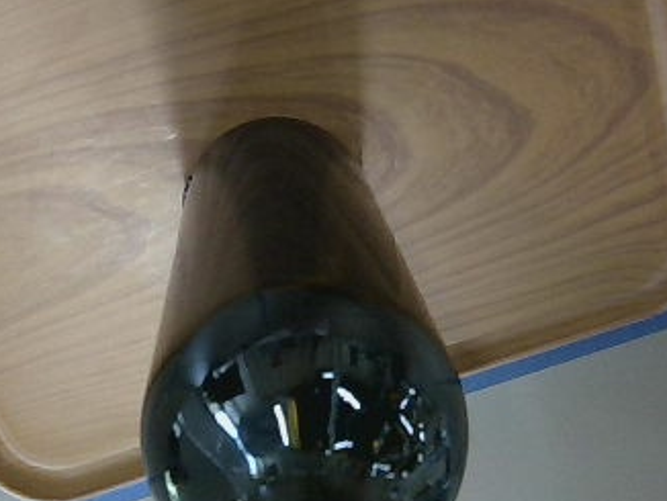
How far apart, point to point, are the surface at [129, 127] and the surface at [50, 452]?
15 centimetres
Any idea how far the surface at [289, 123] is from the surface at [50, 7]?
9 centimetres
Could you estimate how far the surface at [289, 123] is from the camera?
34 centimetres
How far is the surface at [651, 82] away from the surface at [471, 350]?
13 centimetres
Farther one, the surface at [50, 452] or the surface at [129, 127]?
The surface at [50, 452]
Checking: how far is the surface at [140, 305] from my camera right now?
37 centimetres
is the surface at [50, 7] nearer to camera compared to the surface at [471, 350]
Yes
